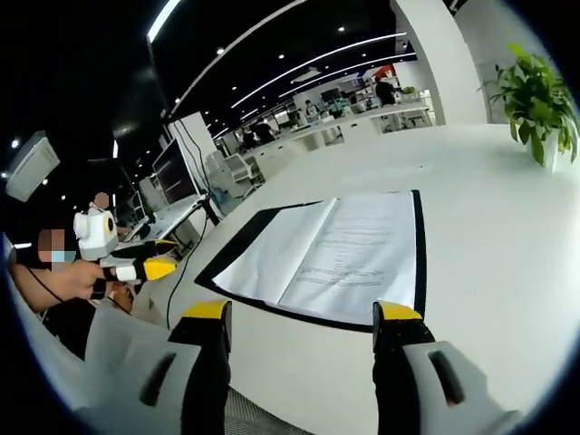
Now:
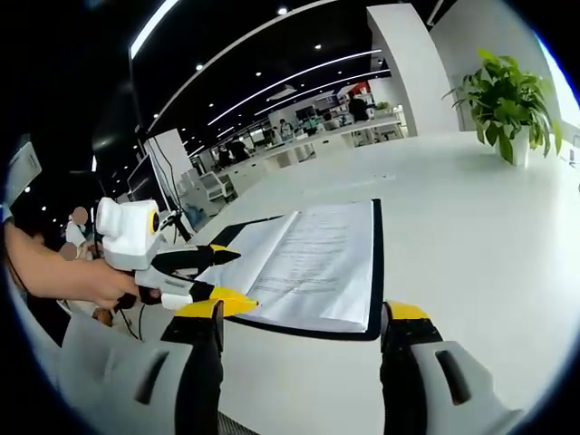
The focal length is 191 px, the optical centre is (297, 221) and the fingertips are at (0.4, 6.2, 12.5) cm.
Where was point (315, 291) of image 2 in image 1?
[362, 284]
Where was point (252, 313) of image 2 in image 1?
[297, 305]
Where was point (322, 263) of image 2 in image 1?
[366, 255]
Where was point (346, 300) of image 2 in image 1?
[394, 295]
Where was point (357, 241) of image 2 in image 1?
[400, 233]
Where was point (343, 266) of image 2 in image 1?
[388, 259]
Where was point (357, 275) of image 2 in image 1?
[403, 268]
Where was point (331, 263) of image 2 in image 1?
[376, 255]
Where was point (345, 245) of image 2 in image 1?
[389, 236]
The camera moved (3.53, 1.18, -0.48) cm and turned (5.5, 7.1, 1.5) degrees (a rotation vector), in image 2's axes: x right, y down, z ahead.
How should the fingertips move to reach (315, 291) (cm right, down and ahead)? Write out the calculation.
Match in image 1: (362, 284)
Lens distortion: too large to triangulate
Depth ≈ 23.4 cm
Right of the camera ≈ 2.3 cm
Down from the camera ≈ 9.0 cm
From the fingertips = (right, down, depth) - fingertips = (2.3, 9.0, 23.4) - (0.4, 6.2, 12.5) = (1.9, 2.8, 10.9) cm
Would closing now pinch that exact spot? no
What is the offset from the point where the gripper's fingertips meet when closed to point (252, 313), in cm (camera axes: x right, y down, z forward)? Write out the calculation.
Match in image 1: (297, 305)
Lens distortion: too large to triangulate
Depth ≈ 23.8 cm
Right of the camera ≈ -6.2 cm
Down from the camera ≈ 12.7 cm
From the fingertips = (right, down, depth) - fingertips = (-6.2, 12.7, 23.8) - (0.4, 6.2, 12.5) = (-6.6, 6.5, 11.3) cm
Would closing now pinch that exact spot? no
